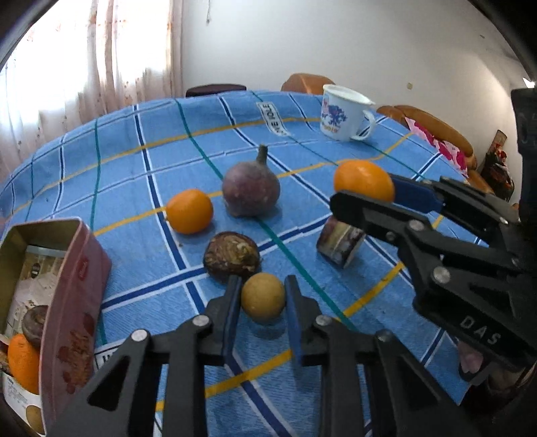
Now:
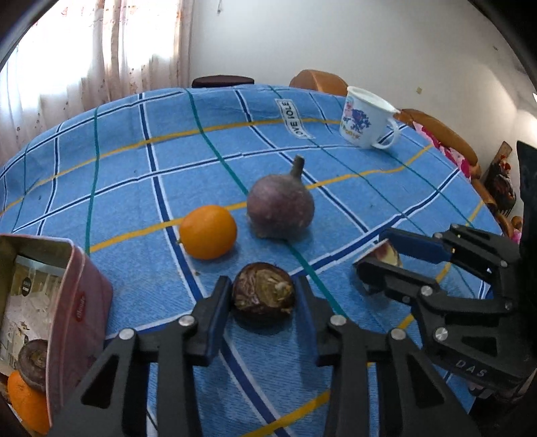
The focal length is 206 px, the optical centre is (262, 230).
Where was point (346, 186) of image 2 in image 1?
[318, 172]
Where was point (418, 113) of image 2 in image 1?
[409, 109]
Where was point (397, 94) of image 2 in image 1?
[388, 91]
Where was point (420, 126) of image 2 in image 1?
[413, 121]
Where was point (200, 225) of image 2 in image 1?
[182, 203]
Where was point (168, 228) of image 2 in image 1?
[159, 213]
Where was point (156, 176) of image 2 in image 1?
[150, 175]
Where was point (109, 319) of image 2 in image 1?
[106, 287]
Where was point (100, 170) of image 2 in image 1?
[101, 173]
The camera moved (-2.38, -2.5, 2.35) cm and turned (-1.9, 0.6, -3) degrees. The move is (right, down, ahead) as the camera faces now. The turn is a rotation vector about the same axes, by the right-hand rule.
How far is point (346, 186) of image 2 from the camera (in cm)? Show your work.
In image 1: (318, 172)
Lens distortion: too large to triangulate
Depth ≈ 21.7 cm
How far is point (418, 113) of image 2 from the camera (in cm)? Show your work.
In image 1: (409, 109)
Lens distortion: too large to triangulate
Depth ≈ 167.5 cm
